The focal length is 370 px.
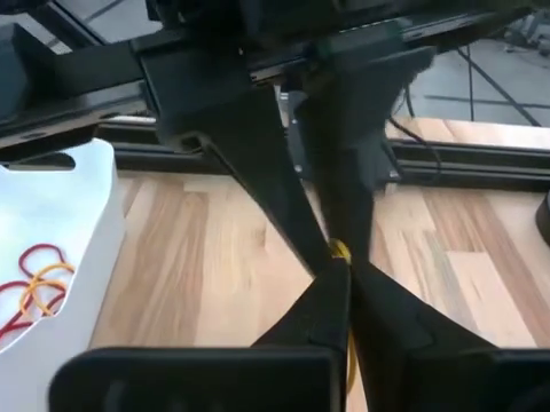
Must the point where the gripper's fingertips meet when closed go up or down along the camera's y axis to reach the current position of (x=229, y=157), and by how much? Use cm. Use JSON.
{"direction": "up", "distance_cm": 3.3}

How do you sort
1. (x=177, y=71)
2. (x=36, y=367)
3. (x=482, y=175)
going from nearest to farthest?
(x=177, y=71) < (x=36, y=367) < (x=482, y=175)

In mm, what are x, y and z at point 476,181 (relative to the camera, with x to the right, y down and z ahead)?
(242, -30, 424)

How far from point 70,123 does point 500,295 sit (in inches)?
13.39

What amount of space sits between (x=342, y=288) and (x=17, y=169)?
33.9cm

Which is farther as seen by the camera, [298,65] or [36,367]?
[36,367]

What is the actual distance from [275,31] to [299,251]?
63 millimetres

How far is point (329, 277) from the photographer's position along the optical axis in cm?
8.9

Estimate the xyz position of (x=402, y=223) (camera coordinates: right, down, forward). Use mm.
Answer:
(133, 19, 377)

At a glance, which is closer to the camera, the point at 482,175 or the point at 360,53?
the point at 360,53

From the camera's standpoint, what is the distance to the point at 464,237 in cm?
36.3

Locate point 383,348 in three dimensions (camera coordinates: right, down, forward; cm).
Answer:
(2.1, 2.7, 6.9)

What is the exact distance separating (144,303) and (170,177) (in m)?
0.162

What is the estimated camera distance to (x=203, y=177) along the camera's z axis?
42.1cm

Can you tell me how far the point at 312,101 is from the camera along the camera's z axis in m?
0.119

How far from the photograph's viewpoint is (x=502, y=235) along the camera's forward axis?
36.8 centimetres

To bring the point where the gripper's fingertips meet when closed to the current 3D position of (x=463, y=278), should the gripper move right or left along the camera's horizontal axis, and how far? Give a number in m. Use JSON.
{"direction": "right", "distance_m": 0.150}

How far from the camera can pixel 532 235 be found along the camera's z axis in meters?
0.369

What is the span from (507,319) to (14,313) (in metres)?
0.380

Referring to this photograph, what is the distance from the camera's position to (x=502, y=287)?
315mm

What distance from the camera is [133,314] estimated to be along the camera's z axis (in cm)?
28.9

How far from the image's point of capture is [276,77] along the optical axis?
117mm

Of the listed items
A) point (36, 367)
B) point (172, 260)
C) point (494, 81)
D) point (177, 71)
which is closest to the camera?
point (177, 71)

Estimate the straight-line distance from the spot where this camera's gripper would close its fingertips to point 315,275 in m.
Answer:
0.014

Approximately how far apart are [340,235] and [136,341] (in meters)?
0.211

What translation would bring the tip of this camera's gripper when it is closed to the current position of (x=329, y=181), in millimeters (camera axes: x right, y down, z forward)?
(-4, -27, 10)

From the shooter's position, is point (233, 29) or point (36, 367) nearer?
point (233, 29)
